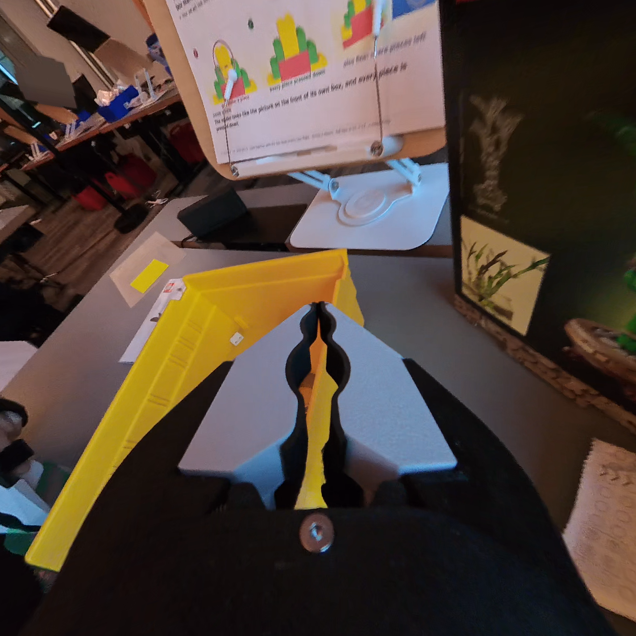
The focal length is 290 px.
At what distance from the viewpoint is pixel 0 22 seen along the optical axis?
5103 mm

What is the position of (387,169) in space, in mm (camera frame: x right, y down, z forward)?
(123, -260, 523)

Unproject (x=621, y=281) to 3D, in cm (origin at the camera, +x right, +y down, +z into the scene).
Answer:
(14.2, -1.7, 13.6)

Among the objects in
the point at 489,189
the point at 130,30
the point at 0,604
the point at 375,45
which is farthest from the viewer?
the point at 130,30

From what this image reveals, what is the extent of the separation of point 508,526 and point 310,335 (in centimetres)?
8.9

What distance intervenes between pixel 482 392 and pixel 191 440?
0.809ft

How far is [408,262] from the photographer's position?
358mm

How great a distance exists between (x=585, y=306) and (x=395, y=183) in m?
0.343

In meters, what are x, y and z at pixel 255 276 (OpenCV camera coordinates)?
(-0.066, -0.043, 0.314)

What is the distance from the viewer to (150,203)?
308.1 cm

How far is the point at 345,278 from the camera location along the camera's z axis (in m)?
0.254

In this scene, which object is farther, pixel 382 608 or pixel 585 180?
pixel 585 180

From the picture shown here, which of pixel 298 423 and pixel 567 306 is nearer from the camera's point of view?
pixel 298 423

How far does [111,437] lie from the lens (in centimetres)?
26.1

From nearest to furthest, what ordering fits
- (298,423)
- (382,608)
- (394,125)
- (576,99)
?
(382,608) → (298,423) → (576,99) → (394,125)

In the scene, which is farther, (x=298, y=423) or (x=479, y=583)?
(x=298, y=423)

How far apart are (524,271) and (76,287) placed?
11.472 ft

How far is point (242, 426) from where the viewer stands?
7.3 cm

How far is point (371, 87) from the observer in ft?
0.810

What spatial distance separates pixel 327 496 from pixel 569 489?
0.546ft

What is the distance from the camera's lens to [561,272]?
0.527ft

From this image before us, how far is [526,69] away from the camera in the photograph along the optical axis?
0.119 m

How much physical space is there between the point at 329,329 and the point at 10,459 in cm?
39.4
